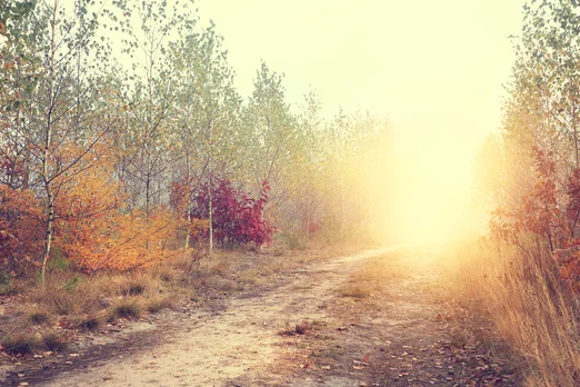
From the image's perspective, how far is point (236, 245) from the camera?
20632 millimetres

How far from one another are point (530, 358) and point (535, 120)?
10.8 metres

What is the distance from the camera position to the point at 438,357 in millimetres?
6585

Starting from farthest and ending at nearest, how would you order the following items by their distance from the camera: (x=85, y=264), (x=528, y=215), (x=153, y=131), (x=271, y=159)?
(x=271, y=159) → (x=153, y=131) → (x=85, y=264) → (x=528, y=215)

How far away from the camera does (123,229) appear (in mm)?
11318

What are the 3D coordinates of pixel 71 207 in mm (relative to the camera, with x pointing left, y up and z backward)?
(5284, -334, -10504)

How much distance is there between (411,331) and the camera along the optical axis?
26.8ft

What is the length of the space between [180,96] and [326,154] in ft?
62.4

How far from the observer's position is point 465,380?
215 inches

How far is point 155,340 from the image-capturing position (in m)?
7.52

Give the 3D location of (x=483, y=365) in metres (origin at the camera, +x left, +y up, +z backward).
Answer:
(-2.55, -2.26, -5.83)

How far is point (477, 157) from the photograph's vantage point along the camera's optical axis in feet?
113

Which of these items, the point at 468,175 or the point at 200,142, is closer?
the point at 200,142

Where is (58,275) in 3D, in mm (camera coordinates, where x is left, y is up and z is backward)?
(5279, -1858, -9918)

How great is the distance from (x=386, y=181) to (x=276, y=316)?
127 ft

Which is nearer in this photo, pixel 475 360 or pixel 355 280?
pixel 475 360

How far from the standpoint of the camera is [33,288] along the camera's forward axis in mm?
9185

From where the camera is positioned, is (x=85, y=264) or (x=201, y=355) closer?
(x=201, y=355)

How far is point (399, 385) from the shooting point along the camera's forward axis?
5.58 m

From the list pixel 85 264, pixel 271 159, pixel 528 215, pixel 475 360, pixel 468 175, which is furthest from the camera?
pixel 468 175

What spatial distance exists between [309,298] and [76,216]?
5.98m

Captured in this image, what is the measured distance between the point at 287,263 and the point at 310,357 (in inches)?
453

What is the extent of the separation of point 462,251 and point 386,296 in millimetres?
6372
